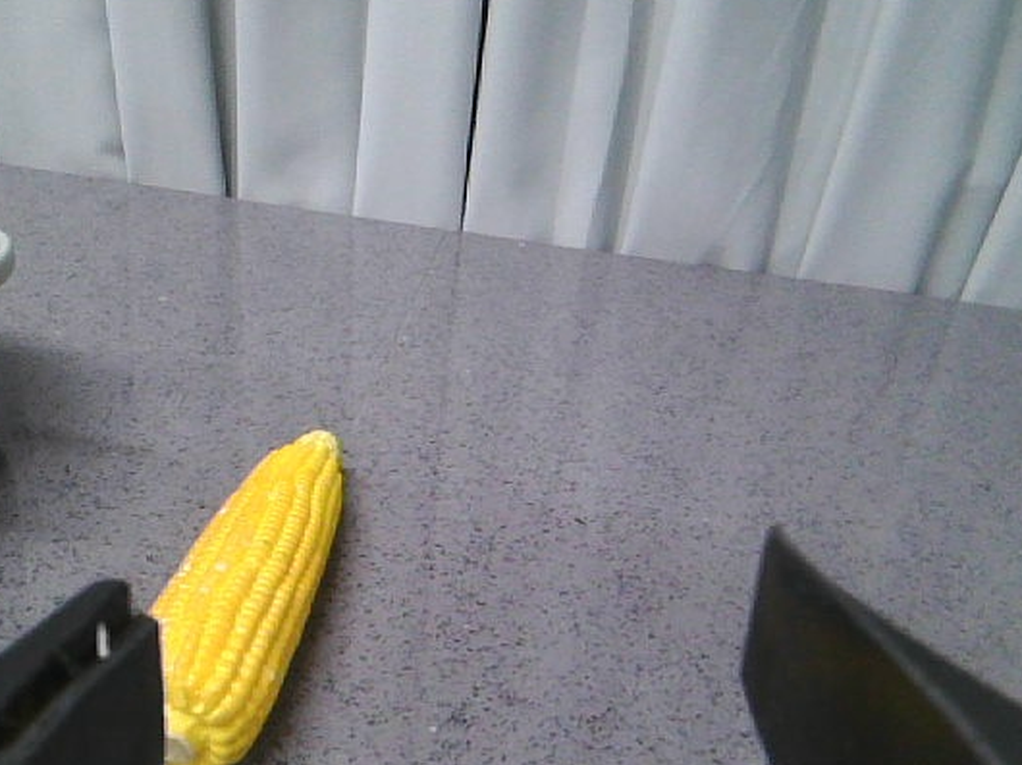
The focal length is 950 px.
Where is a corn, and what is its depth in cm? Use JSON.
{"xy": [253, 598], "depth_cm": 32.5}
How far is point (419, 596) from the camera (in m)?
0.40
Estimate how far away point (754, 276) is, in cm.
73.9
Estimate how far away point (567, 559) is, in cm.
42.5
